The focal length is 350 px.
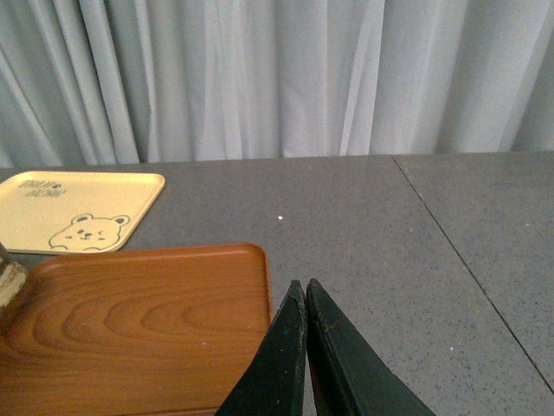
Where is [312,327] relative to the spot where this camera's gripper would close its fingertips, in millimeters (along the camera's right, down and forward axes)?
(1, 5, -17)

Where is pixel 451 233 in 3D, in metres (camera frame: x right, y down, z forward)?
(0.257, 0.032, 0.507)

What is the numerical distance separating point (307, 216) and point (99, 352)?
0.334m

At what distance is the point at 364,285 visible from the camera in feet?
1.386

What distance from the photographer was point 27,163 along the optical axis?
0.721 meters

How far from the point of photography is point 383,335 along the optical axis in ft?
1.187

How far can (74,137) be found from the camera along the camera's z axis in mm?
694

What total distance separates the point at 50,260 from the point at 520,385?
1.811ft

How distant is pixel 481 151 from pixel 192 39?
62.0 cm

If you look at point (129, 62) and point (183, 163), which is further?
point (183, 163)

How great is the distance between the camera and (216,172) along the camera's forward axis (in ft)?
2.235

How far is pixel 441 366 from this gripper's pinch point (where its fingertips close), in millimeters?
305

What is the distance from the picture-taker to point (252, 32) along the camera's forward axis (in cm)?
59.7

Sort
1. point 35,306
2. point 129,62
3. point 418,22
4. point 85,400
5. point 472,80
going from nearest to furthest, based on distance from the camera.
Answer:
point 85,400 < point 35,306 < point 418,22 < point 129,62 < point 472,80

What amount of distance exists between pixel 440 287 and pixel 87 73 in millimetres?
663

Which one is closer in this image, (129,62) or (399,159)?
(129,62)

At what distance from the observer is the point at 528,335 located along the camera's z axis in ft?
1.173

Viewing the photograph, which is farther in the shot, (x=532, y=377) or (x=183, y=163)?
(x=183, y=163)

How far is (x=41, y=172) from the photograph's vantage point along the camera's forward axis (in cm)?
67.0

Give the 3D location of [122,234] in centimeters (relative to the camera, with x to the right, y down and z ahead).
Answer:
(-23.1, 3.3, 51.3)

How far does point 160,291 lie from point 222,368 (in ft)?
0.442

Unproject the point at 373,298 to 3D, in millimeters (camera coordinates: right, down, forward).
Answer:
(113, 102, 405)

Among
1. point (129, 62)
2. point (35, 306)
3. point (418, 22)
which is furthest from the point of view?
point (129, 62)

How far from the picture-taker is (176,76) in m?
0.630

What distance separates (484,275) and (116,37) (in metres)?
0.680

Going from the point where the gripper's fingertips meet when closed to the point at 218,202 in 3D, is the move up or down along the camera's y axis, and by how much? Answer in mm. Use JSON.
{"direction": "up", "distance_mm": 39}

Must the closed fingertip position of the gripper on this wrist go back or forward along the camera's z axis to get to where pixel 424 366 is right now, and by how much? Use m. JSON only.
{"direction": "forward", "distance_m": 0.232}
